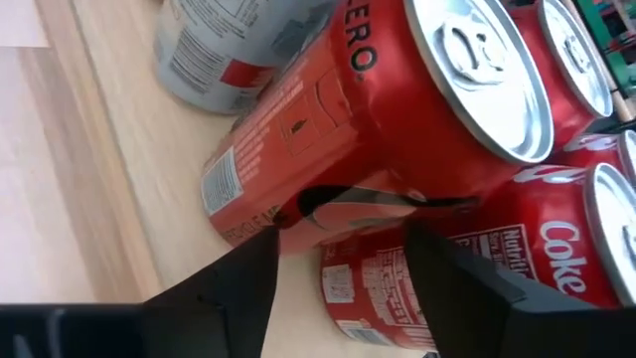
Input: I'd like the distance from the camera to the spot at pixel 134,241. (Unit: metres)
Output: 0.258
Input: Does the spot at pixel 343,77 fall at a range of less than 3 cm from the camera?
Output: No
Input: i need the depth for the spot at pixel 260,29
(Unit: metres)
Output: 0.114
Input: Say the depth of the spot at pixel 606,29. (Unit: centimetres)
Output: 188.2
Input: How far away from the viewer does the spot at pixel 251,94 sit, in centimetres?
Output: 15.0
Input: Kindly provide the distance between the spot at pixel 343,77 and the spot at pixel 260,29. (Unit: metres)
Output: 0.051
